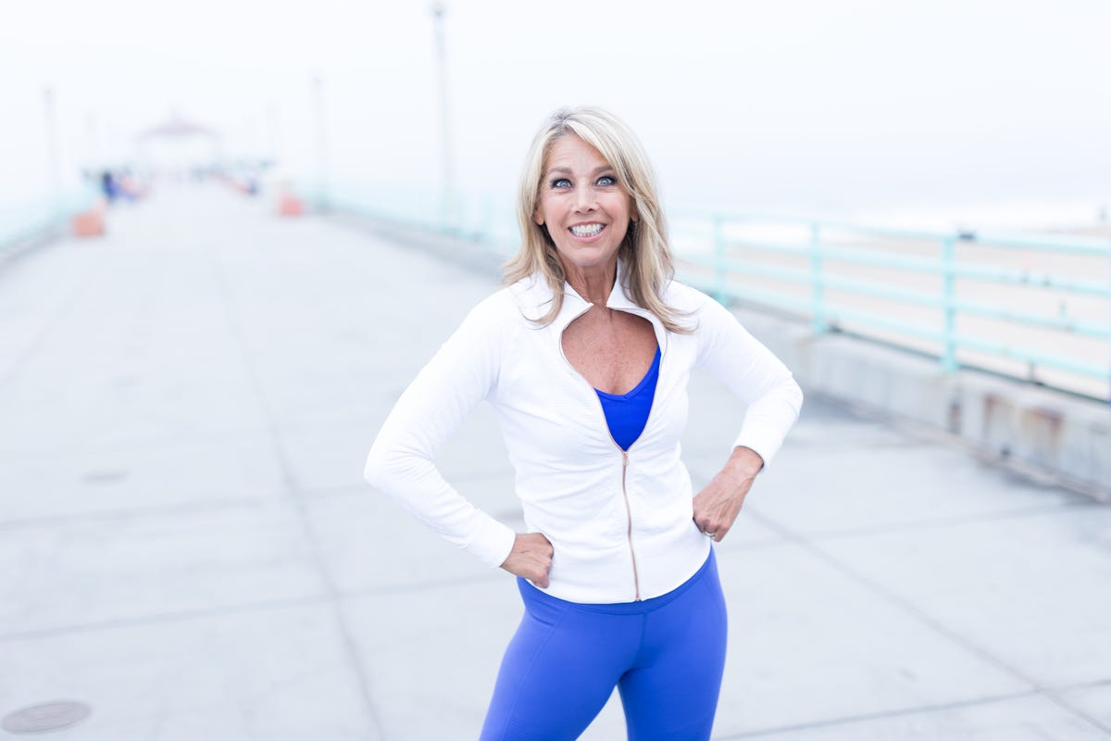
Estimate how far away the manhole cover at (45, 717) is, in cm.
410.9
